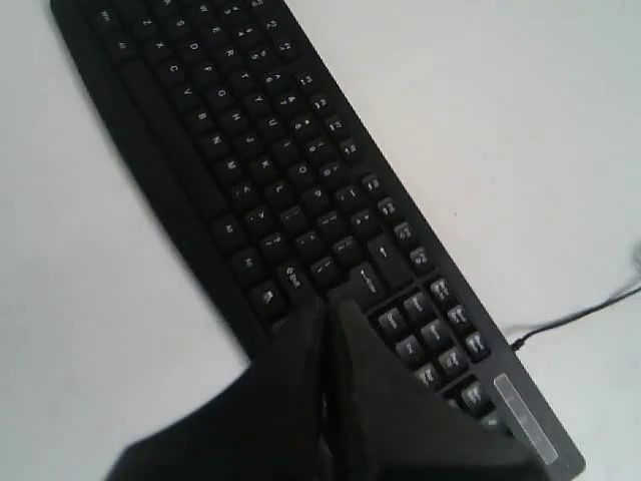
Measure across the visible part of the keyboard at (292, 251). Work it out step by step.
Actual span: about 13.9 cm
Edge pixels: (213, 304), (400, 181)
Apparent span = sqrt((400 - 213)^2 + (304 - 181)^2) = 224 px
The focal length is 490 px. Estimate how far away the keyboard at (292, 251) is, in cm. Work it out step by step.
Distance = focal length * actual span / apparent span = 490 * 13.9 / 224 = 30.4 cm
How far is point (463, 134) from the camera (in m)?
0.361
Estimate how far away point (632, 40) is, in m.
0.415
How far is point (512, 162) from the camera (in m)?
0.360
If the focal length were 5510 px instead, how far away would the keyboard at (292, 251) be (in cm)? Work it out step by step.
Distance = focal length * actual span / apparent span = 5510 * 13.9 / 224 = 341.9 cm
